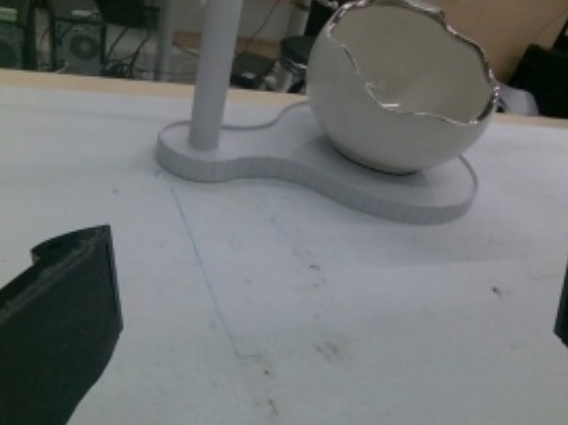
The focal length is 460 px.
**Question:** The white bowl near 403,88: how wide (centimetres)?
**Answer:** 12.9 cm

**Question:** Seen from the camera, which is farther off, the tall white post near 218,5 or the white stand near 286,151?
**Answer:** the white stand

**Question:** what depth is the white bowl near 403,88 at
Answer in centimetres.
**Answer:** 37.8 cm

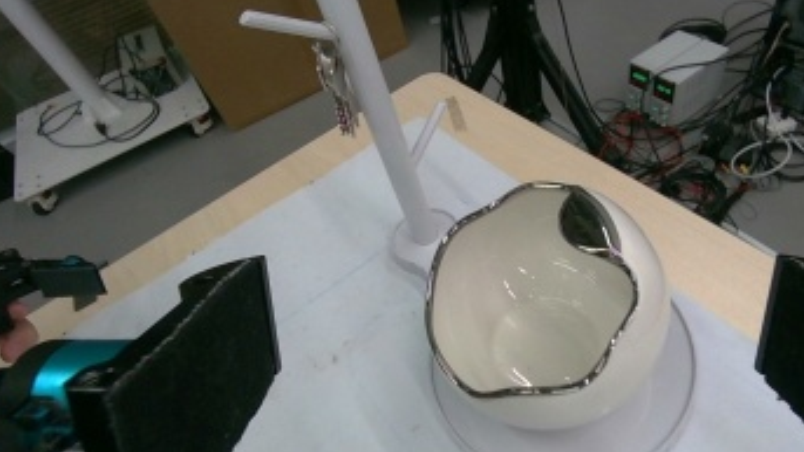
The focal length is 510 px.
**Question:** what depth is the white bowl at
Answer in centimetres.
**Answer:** 32.8 cm

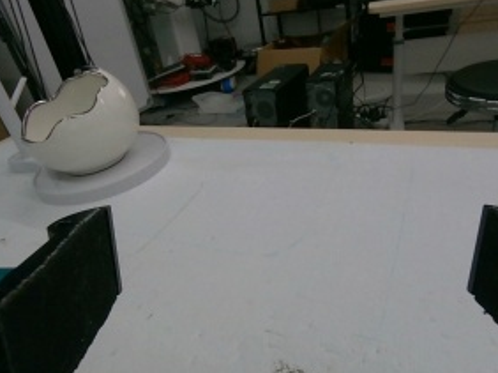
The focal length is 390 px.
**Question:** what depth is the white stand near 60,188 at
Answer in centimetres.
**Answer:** 43.4 cm

